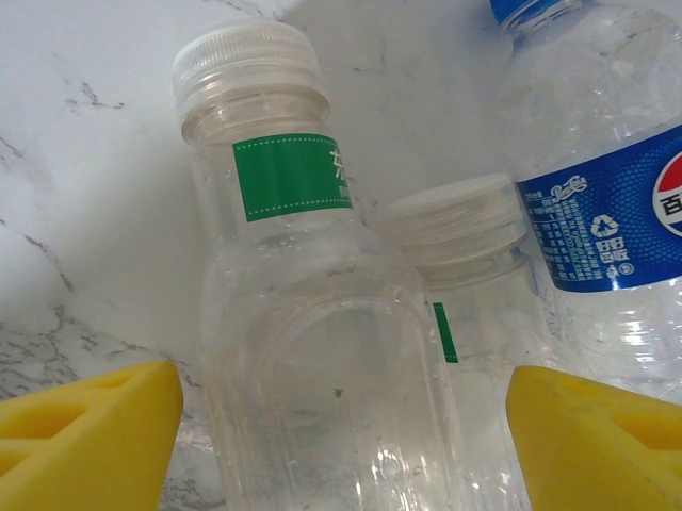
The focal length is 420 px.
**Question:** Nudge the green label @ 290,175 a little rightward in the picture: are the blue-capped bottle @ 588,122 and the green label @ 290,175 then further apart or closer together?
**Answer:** closer together

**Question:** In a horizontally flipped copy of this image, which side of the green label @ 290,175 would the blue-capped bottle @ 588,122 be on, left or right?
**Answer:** left

